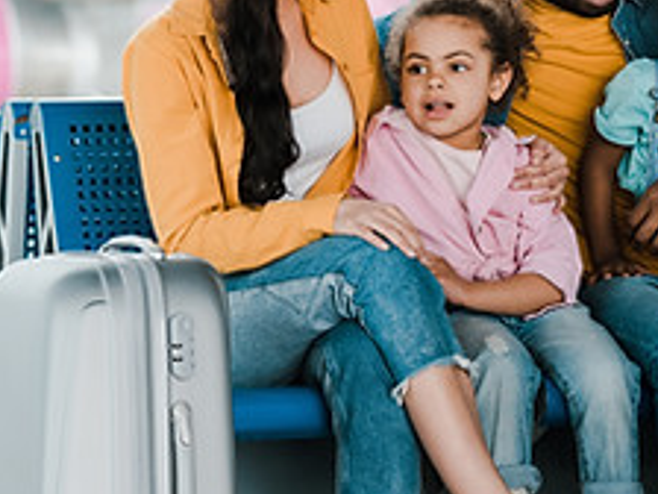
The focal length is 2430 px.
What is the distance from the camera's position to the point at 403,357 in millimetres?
3452

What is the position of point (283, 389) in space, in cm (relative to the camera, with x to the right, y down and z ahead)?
(-7, 21, 364)

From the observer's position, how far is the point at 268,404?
11.8 ft

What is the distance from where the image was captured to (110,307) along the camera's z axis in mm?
3220

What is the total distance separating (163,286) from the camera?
324 cm

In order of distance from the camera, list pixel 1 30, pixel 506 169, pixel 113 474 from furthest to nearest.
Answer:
pixel 1 30 > pixel 506 169 > pixel 113 474

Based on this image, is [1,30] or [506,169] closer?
[506,169]

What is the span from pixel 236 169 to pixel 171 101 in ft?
0.50

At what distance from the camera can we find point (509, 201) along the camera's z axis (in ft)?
12.7

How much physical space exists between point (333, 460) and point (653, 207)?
70 cm

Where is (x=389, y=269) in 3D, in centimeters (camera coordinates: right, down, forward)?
(9, 3, 348)

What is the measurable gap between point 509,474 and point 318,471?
349 mm

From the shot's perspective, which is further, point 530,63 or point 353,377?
point 530,63

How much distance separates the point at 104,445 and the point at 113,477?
0.04 m

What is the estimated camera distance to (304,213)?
3.59m

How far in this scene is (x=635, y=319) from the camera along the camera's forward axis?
3902 mm

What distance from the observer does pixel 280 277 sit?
3.59 m

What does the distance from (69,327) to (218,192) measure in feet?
1.79

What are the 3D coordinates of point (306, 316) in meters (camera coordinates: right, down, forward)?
(-0.03, 0.10, 3.57)

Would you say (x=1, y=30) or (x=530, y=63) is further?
(x=1, y=30)

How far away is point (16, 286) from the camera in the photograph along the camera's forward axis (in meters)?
3.40

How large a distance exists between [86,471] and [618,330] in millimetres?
1082

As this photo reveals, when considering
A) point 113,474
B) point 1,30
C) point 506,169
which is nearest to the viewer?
point 113,474
